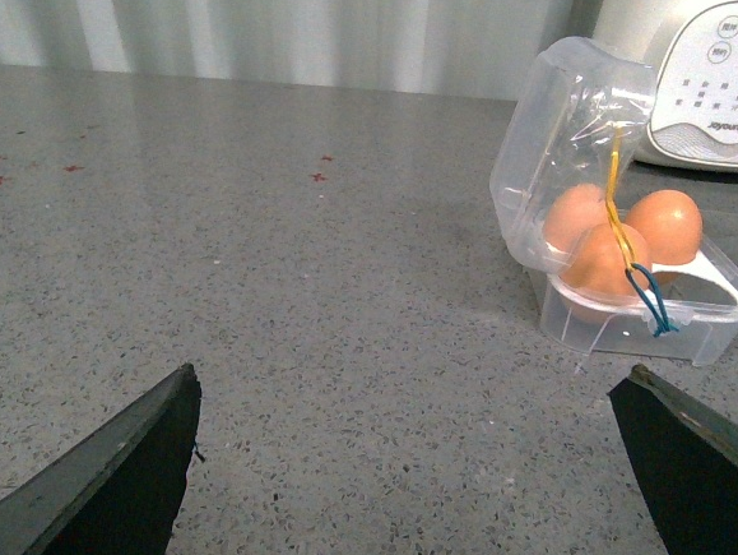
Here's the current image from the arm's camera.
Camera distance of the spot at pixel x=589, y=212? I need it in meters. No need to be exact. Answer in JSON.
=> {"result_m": 0.23}
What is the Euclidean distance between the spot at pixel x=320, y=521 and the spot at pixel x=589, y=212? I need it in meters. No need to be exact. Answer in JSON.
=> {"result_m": 0.17}
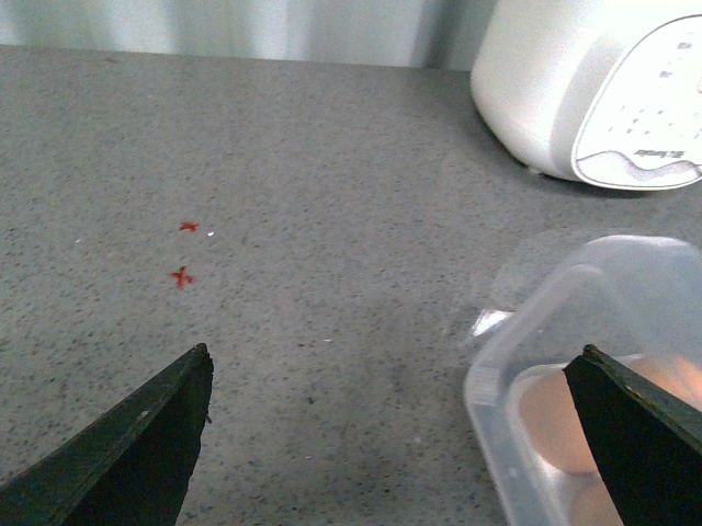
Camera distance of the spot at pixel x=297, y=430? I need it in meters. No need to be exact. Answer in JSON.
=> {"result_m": 0.21}
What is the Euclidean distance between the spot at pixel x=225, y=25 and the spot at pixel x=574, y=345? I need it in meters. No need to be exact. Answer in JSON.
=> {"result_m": 0.46}
